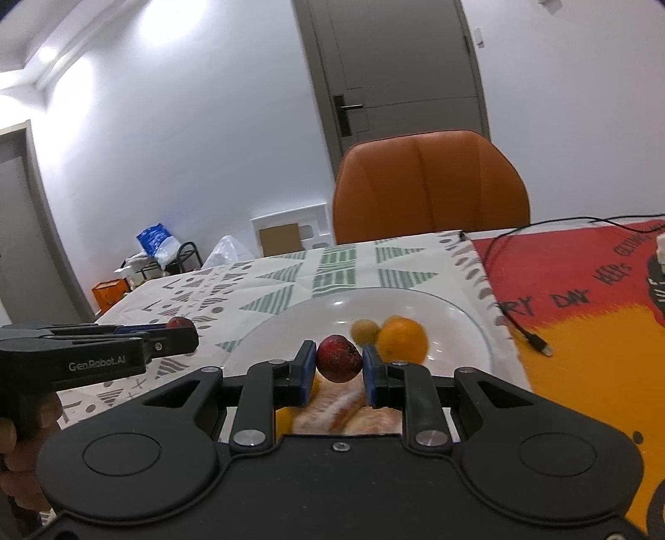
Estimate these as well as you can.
the small red fruit near (338, 359) width estimate - 2.0 cm.
more distant: the round white plate or the small red fruit near (338, 359) - The round white plate.
